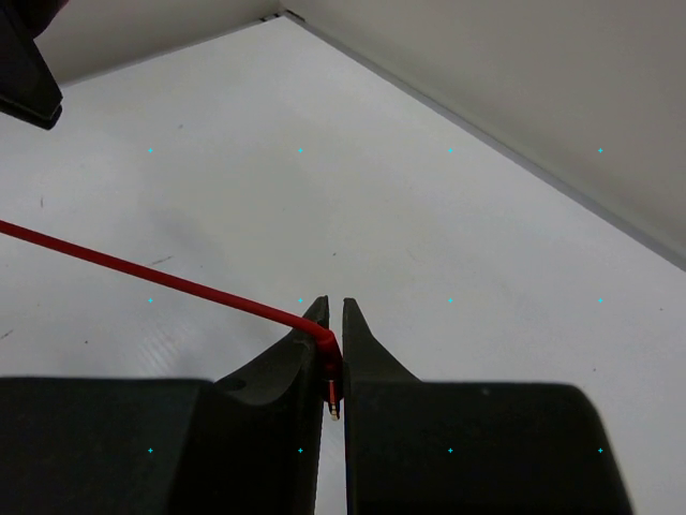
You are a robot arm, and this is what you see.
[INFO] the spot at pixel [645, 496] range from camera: 310 mm
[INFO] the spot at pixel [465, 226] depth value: 454 mm
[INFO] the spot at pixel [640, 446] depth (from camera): 332 mm
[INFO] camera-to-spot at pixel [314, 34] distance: 670 mm
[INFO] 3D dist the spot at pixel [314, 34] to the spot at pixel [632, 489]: 693 mm
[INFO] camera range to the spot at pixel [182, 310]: 361 mm
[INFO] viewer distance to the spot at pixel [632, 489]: 312 mm
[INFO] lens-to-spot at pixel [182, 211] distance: 427 mm
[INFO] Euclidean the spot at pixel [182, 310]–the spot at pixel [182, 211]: 115 mm
